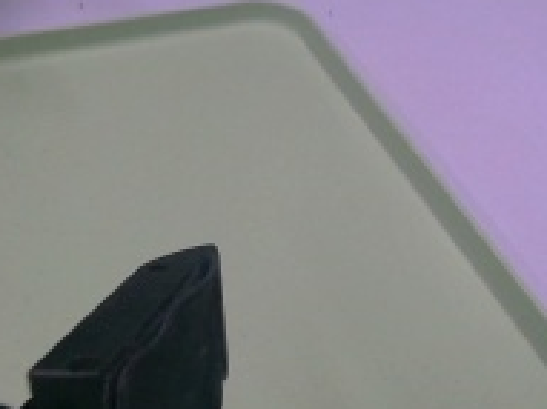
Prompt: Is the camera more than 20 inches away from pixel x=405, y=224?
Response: no

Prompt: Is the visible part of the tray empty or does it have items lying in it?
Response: The part of the tray in view looks empty.

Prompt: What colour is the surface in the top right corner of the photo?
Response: Light purple

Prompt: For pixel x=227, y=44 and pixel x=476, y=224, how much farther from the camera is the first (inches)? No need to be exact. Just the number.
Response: 5

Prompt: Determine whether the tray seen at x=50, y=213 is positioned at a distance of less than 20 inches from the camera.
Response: yes

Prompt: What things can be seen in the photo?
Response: A grey-green tray and a black gripper finger

